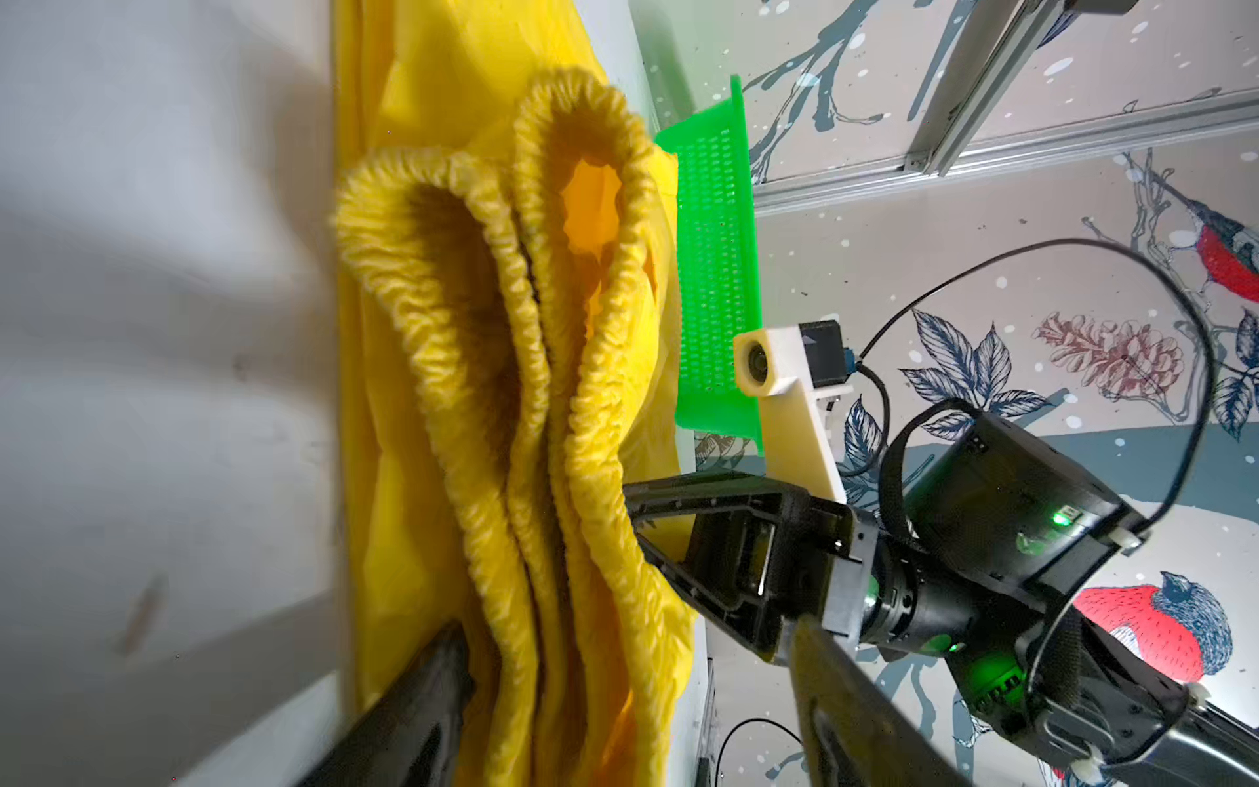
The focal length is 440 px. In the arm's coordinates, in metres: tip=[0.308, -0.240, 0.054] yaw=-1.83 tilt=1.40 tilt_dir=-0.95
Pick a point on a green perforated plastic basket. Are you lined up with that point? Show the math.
Green perforated plastic basket: at (719, 274)
Spot straight below the gripper: (604, 639)
Offset right in the picture ≈ 0.277 m
Offset up in the picture ≈ 0.272 m
Picture right, in the arm's axes = (cos(yaw), sin(yaw)) = (cos(-1.83), sin(-1.83)) = (-0.256, -0.967)
Picture up, in the arm's axes = (-sin(yaw), cos(yaw)) = (0.967, -0.256)
Move = offset right × picture right + offset up × picture up = 0.277 × (-0.256, -0.967) + 0.272 × (0.967, -0.256) = (0.192, -0.337) m
Target = tip + move = (0.308, -0.240) + (0.192, -0.337) = (0.500, -0.577) m
Distance to move = √(0.192² + (-0.337)²) = 0.388 m
Lined up (within 0.02 m)? 0.388 ≥ 0.02, so no
